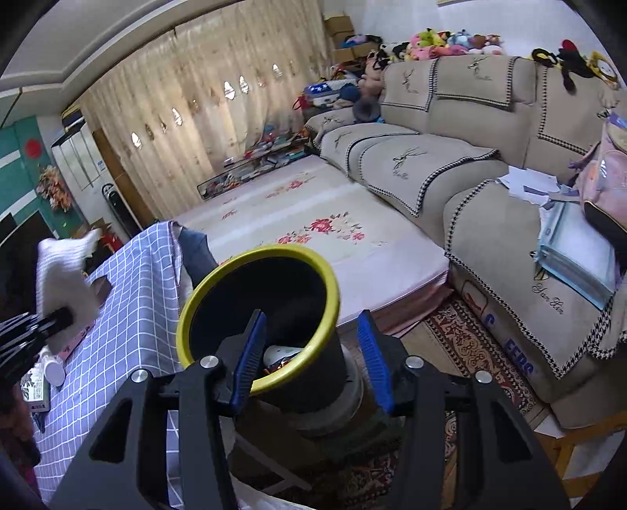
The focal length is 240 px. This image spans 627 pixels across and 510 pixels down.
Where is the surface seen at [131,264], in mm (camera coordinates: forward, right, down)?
(398, -370, 16)

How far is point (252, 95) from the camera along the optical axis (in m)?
2.187

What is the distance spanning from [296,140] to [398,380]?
2604mm

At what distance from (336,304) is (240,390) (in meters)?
0.194

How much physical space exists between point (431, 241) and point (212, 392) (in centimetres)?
101.3

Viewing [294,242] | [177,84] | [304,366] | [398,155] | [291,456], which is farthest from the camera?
[177,84]

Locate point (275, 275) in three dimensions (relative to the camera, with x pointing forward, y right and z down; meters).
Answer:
(0.384, -0.058, 0.030)

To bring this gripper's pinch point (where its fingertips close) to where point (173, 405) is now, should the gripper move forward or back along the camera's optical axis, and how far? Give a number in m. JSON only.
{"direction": "back", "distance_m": 0.070}

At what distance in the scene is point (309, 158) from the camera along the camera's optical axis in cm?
227.1

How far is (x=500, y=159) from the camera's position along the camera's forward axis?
0.802 meters

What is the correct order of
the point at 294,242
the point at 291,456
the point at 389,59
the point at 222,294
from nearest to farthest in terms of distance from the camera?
the point at 222,294 → the point at 291,456 → the point at 294,242 → the point at 389,59

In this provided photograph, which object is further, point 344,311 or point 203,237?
point 344,311

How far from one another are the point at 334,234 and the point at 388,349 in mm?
1105

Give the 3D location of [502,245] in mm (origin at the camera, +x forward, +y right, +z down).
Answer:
(509, 525, -31)

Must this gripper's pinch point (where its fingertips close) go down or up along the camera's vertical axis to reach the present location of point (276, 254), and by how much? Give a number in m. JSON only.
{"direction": "up", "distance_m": 0.040}

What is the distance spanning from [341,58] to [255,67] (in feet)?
3.045

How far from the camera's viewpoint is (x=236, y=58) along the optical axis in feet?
6.092

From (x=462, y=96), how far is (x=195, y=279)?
151.6 centimetres

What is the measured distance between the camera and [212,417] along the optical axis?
5.1cm

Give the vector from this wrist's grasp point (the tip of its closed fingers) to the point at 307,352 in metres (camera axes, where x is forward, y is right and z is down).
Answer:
(0.092, -0.005, 0.056)

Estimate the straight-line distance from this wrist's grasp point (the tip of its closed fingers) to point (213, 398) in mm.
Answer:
76

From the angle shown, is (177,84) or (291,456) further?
(177,84)

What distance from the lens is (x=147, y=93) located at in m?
1.735

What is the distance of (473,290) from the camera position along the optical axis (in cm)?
72.3

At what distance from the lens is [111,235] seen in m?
1.817

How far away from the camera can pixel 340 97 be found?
1813 millimetres

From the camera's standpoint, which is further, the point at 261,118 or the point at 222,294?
the point at 261,118
